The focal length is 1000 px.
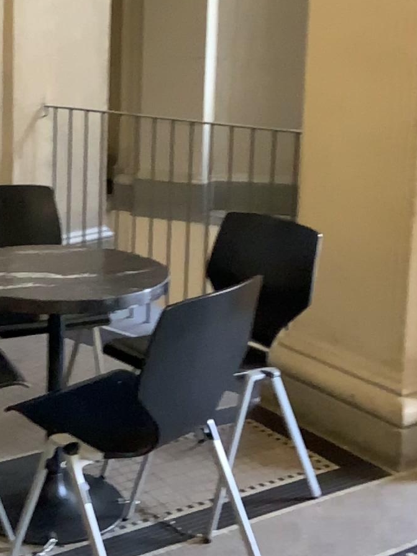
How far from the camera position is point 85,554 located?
2.71 meters

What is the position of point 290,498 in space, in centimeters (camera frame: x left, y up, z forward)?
(-25, -67, 317)

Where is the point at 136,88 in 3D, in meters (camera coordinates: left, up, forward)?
(0.35, 0.93, 4.85)

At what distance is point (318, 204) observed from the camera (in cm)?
362

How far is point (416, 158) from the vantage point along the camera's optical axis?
3318 millimetres

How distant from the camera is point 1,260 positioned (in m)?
3.04

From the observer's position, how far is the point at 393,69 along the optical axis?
335 centimetres

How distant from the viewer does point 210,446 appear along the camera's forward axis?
268 centimetres

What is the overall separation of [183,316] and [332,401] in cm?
140

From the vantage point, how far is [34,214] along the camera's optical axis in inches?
143

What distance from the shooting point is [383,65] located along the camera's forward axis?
336cm

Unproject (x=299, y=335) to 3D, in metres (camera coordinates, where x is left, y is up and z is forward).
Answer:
(-0.33, -0.20, 3.72)

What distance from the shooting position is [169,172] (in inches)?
181
